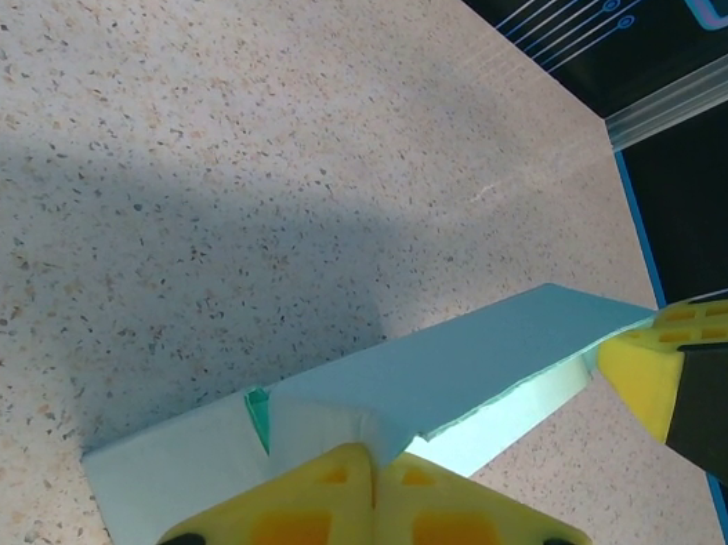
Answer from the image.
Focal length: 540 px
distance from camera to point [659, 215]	0.710 m
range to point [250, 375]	0.224 m
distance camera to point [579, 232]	0.530 m
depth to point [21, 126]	0.193 m
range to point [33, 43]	0.206 m
